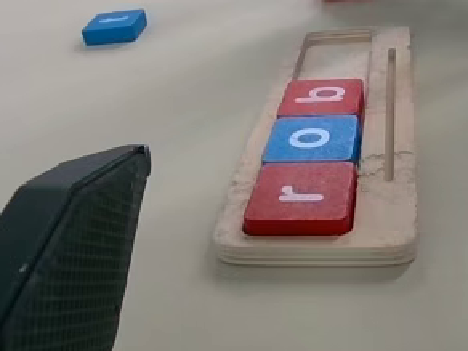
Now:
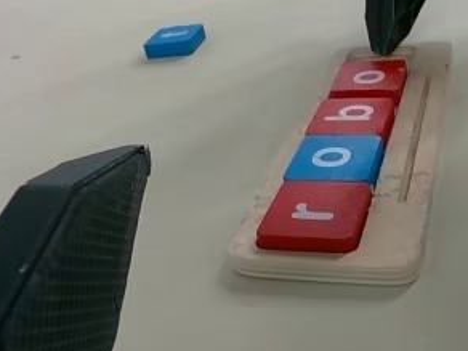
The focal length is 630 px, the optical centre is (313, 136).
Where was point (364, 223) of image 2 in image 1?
[354, 203]
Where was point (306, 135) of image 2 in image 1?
[278, 117]
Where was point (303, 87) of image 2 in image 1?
[263, 71]
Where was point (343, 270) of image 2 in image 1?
[339, 252]
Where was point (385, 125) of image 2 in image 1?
[359, 105]
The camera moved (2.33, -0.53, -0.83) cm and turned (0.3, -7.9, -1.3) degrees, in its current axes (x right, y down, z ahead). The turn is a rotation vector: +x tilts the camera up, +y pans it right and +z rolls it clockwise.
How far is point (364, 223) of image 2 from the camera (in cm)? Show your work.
Match in image 1: (354, 203)
Lens distortion: small
With the camera's turn undone = (354, 203) rotated by (-0.3, 7.9, 1.3) degrees = (441, 210)
Shift in x = 441 − 364 = 77 px
Pixels from centre = 441 − 313 = 128 px
Depth = (focal length × move right − pixels from centre × move ahead) ÷ shift = (630 × 2.33 − 128 × (-0.83)) ÷ 77 = (1467.9 − (-106.24)) ÷ 77 = 1574.14 ÷ 77 = 20.4 cm
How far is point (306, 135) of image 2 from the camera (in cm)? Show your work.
Match in image 1: (278, 117)
Lens distortion: small
With the camera's turn undone = (278, 117) rotated by (-0.3, 7.9, 1.3) degrees = (365, 120)
Shift in x = 365 − 306 = 59 px
Pixels from centre = 365 − 313 = 52 px
Depth = (focal length × move right − pixels from centre × move ahead) ÷ shift = (630 × 2.33 − 52 × (-0.83)) ÷ 59 = (1467.9 − (-43.16)) ÷ 59 = 1511.06 ÷ 59 = 25.6 cm
